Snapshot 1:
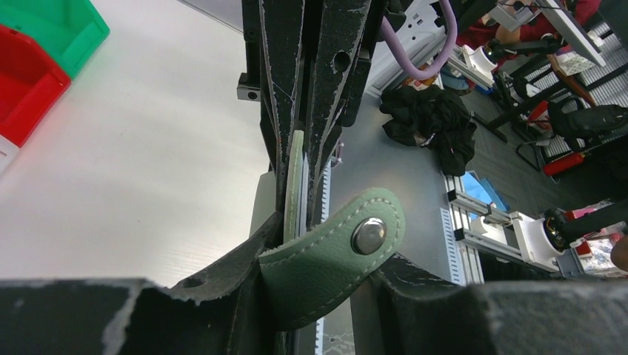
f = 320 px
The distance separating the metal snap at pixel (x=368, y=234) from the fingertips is 6.5 cm.
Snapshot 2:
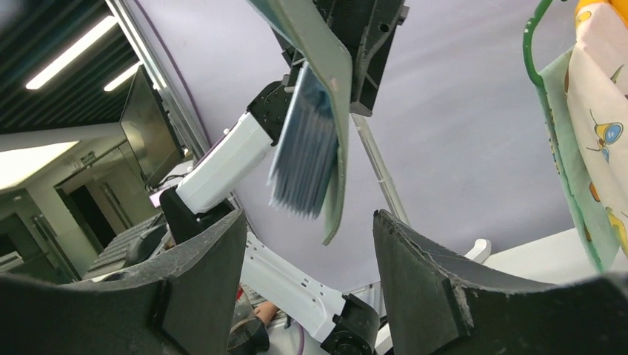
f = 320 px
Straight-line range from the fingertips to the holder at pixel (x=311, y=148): 3.2 cm.
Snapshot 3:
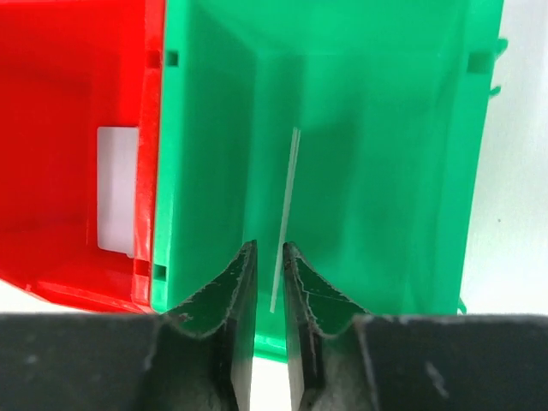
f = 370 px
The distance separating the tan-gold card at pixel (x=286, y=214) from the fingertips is 6.8 cm.
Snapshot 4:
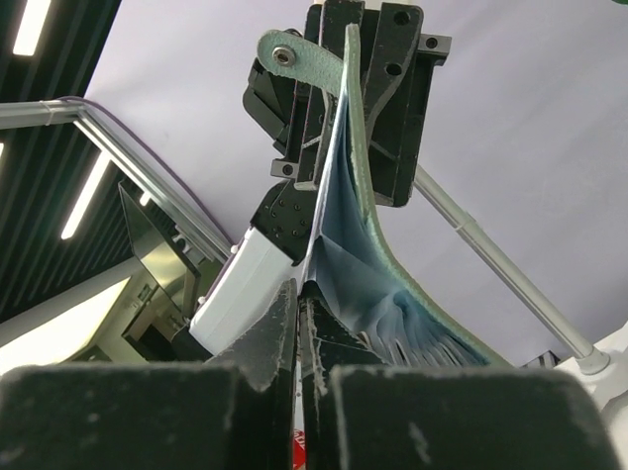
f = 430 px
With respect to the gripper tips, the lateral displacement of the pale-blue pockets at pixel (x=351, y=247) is 1.9 cm to the right.
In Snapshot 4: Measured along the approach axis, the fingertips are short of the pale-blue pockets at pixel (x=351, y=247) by 1.6 cm.
